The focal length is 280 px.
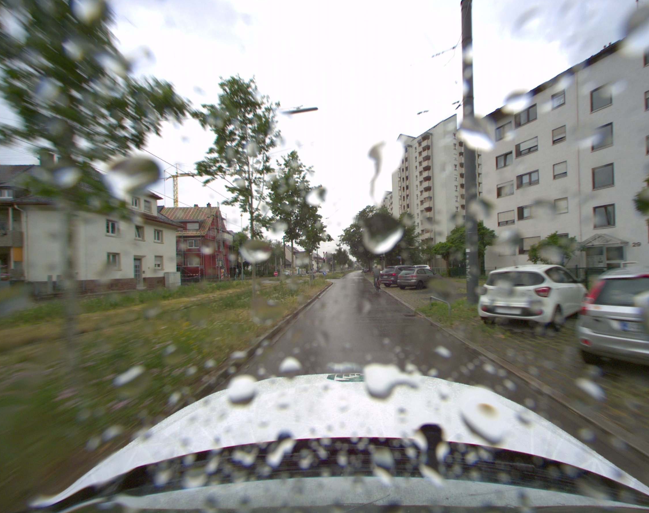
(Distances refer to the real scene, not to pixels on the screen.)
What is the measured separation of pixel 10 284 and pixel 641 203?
31.1 meters

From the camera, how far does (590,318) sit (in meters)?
3.57

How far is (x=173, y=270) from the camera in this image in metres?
32.8

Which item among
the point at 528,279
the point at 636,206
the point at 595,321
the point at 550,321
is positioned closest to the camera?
the point at 595,321

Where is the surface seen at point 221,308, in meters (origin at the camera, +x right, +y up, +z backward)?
(-3.11, -1.59, -8.77)

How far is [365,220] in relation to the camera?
2347 inches

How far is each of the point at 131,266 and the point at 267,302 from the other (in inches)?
906

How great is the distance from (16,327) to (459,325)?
13307mm

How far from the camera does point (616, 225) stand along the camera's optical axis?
683 inches

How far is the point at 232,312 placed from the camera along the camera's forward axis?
26.4 ft

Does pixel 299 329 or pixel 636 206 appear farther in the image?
pixel 636 206

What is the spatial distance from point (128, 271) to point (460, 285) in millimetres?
27853

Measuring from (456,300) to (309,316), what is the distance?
634 centimetres

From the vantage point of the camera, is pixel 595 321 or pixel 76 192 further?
pixel 595 321

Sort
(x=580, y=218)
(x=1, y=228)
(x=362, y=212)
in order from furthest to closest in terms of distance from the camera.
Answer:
(x=362, y=212), (x=1, y=228), (x=580, y=218)

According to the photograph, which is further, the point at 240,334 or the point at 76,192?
the point at 240,334

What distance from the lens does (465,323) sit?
7058 millimetres

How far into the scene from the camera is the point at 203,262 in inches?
1699

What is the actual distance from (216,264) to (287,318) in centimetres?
3985

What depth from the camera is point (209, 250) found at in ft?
148

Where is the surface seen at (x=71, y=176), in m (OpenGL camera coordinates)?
(-2.60, 0.81, -3.15)

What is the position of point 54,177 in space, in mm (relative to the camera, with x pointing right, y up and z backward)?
(-2855, 818, -3250)

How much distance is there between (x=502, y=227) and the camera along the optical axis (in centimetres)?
2559
